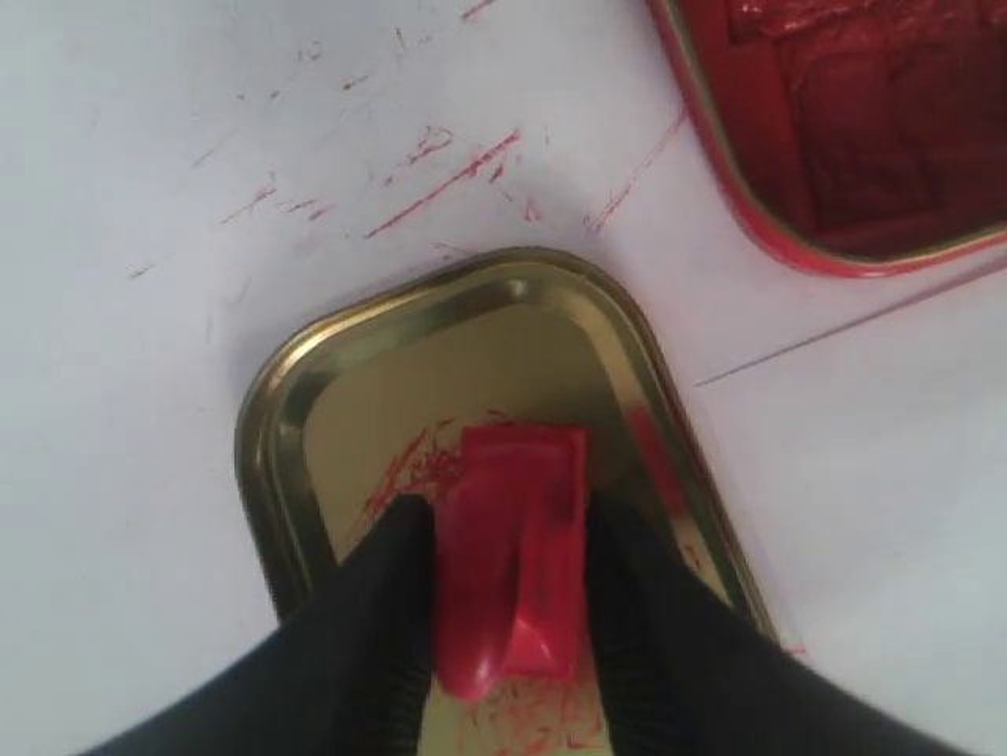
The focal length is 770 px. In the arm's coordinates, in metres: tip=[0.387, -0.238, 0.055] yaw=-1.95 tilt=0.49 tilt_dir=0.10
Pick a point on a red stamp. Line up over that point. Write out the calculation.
Red stamp: pixel (513, 552)
Going straight down, the gripper lands at: (512, 548)
Error right in the picture ≈ 0.003 m
Error up in the picture ≈ 0.002 m
Picture right, in the arm's axes = (cos(yaw), sin(yaw)) = (cos(-1.95), sin(-1.95)) = (-0.370, -0.929)
Picture up, in the arm's axes = (-sin(yaw), cos(yaw)) = (0.929, -0.370)
Move = error right × picture right + error up × picture up = 0.003 × (-0.370, -0.929) + 0.002 × (0.929, -0.370) = (0.001, -0.004) m
Target = tip + move = (0.387, -0.238) + (0.001, -0.004) = (0.388, -0.242) m
Length of the move = √(0.001² + (-0.004)²) = 0.004 m
Lined up before moving (within 0.02 m)? 0.004 < 0.02, so yes
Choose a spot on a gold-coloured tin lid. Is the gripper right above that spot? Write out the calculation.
Gold-coloured tin lid: pixel (258, 459)
Going straight down, the gripper lands at: (512, 548)
Error right in the picture ≈ -0.059 m
Error up in the picture ≈ 0.011 m
Picture right, in the arm's axes = (cos(yaw), sin(yaw)) = (cos(-1.95), sin(-1.95)) = (-0.370, -0.929)
Picture up, in the arm's axes = (-sin(yaw), cos(yaw)) = (0.929, -0.370)
Move = error right × picture right + error up × picture up = -0.059 × (-0.370, -0.929) + 0.011 × (0.929, -0.370) = (0.032, 0.051) m
Target = tip + move = (0.387, -0.238) + (0.032, 0.051) = (0.419, -0.187) m
Length of the move = √(0.032² + 0.051²) = 0.060 m
Lined up (within 0.02 m)? 0.060 ≥ 0.02, so no
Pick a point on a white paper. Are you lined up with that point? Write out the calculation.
White paper: pixel (899, 474)
Going straight down, the gripper lands at: (512, 548)
Error right in the picture ≈ 0.064 m
Error up in the picture ≈ 0.009 m
Picture right, in the arm's axes = (cos(yaw), sin(yaw)) = (cos(-1.95), sin(-1.95)) = (-0.370, -0.929)
Picture up, in the arm's axes = (-sin(yaw), cos(yaw)) = (0.929, -0.370)
Move = error right × picture right + error up × picture up = 0.064 × (-0.370, -0.929) + 0.009 × (0.929, -0.370) = (-0.015, -0.063) m
Target = tip + move = (0.387, -0.238) + (-0.015, -0.063) = (0.372, -0.301) m
Length of the move = √((-0.015)² + (-0.063)²) = 0.065 m
Lined up (within 0.02 m)? 0.065 ≥ 0.02, so no
